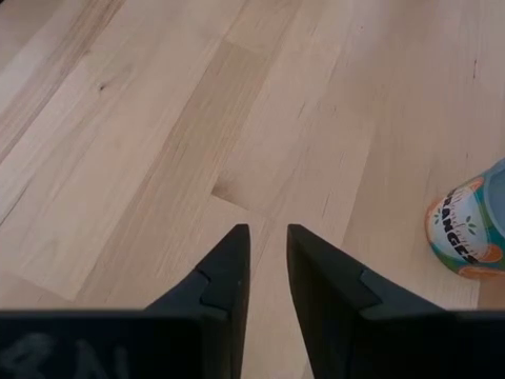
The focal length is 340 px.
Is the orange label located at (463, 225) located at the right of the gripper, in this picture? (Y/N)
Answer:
Y.
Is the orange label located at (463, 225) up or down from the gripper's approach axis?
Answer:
down
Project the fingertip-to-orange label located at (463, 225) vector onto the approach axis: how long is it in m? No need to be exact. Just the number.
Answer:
0.08
